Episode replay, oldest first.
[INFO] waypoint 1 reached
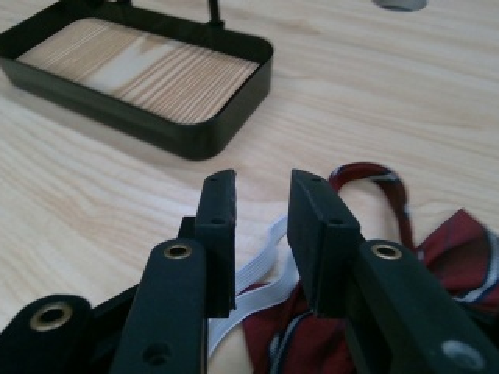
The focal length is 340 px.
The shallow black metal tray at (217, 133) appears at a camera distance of 19.4 centimeters.
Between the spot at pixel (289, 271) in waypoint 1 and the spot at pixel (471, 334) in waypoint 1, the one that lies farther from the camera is the spot at pixel (289, 271) in waypoint 1.
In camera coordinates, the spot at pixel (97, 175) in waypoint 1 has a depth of 20.0 centimeters.
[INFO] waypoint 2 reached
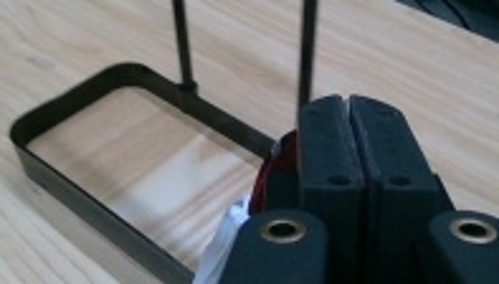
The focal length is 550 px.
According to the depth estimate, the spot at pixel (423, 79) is 42.0 centimeters from the camera.
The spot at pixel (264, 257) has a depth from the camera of 6.7 centimeters.
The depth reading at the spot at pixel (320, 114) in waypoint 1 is 22.8 centimeters.
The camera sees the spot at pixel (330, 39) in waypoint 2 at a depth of 45.8 centimeters.
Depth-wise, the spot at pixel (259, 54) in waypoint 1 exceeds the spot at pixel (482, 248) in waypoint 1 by 7.9 centimeters.
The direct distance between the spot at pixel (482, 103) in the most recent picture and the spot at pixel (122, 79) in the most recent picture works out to 26.3 centimeters.
